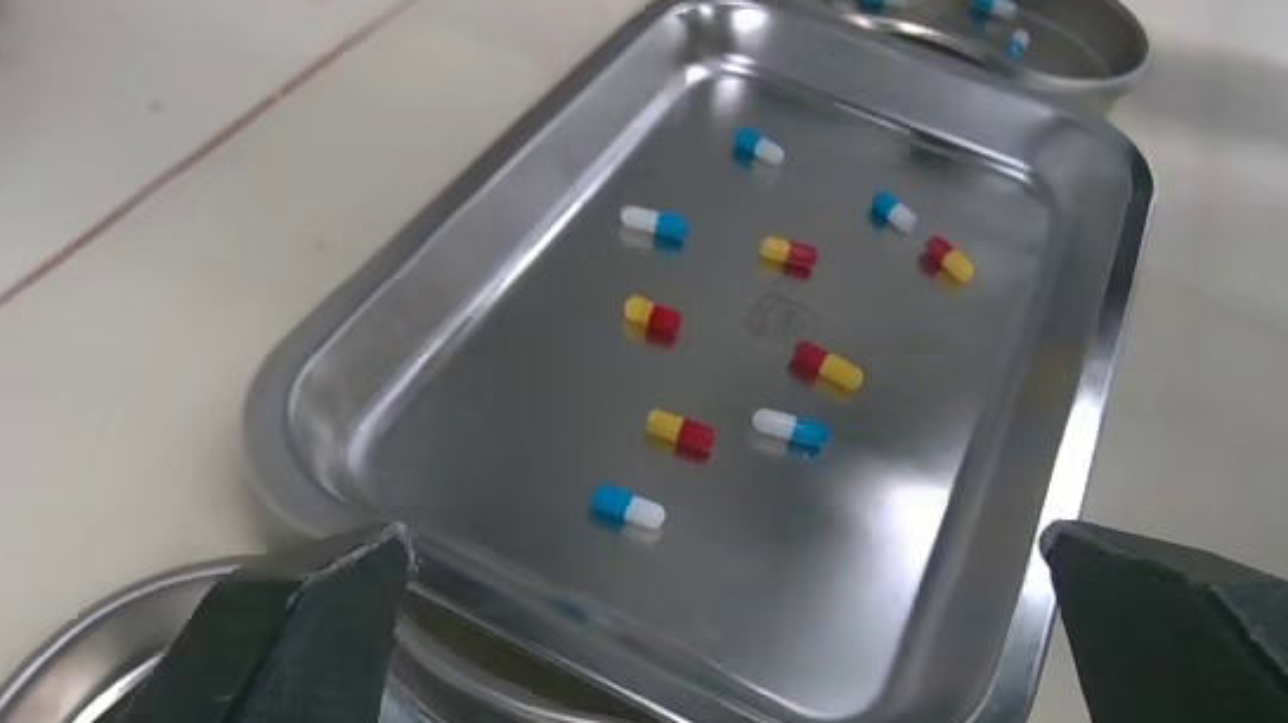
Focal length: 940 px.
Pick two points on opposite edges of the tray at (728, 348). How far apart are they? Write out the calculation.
Physical size ≈ 20.5 cm
Endpoints: (434, 206), (1070, 514)
Apparent size = √((1070 − 434)² + (514 − 206)²) = 707 px
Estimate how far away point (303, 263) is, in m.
0.29
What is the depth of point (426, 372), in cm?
27.5
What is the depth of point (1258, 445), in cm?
29.2
